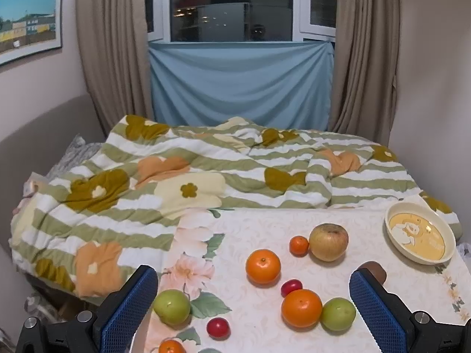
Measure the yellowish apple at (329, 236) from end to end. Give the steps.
Physical span ≈ 7.0 cm
Opposite edges: (322, 261), (333, 223)
Apparent span = √((333 - 322)² + (261 - 223)²) = 40 px
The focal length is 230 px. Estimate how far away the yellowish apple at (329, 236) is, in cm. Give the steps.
Distance = focal length · physical span / apparent span = 230 · 7.0 / 40 = 40.2 cm
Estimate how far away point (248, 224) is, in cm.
48.4
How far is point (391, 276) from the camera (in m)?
0.36
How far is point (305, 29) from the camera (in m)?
1.21
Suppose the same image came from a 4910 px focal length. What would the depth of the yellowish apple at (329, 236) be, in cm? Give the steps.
Distance = focal length · physical span / apparent span = 4910 · 7.0 / 40 = 859.2 cm
